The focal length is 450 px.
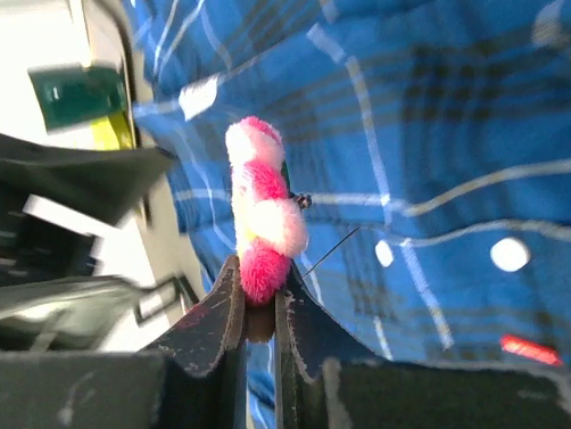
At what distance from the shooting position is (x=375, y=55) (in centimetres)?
20.1

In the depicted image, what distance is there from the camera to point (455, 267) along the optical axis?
201 mm

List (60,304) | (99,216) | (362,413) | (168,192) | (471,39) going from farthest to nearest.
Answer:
(168,192)
(99,216)
(60,304)
(471,39)
(362,413)

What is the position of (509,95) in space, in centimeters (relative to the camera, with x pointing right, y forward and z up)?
(7.9, 15.6, 4.2)

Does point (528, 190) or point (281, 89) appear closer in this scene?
point (528, 190)

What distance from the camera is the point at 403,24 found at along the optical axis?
0.592ft

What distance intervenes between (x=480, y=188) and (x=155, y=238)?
0.639m

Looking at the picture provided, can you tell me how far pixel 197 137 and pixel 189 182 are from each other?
8.5 centimetres

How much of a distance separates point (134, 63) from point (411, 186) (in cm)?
43.2

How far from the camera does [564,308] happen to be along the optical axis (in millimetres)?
165

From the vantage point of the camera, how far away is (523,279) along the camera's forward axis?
177 millimetres

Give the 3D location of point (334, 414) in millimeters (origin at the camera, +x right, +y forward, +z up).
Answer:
(3, 32, -14)

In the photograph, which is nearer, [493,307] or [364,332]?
[493,307]

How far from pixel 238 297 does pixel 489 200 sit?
0.395 feet

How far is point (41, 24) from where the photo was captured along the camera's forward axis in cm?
79.3

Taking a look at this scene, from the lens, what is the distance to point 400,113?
0.201 metres

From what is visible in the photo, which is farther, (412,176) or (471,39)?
(412,176)

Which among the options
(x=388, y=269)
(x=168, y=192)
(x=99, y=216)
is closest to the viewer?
(x=388, y=269)

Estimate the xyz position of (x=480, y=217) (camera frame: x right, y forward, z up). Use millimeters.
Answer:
(80, 184, -1)

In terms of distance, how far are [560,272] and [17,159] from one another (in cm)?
26.7

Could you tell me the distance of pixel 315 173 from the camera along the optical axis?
0.910ft

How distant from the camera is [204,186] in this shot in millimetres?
451

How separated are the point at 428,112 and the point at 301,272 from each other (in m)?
0.178
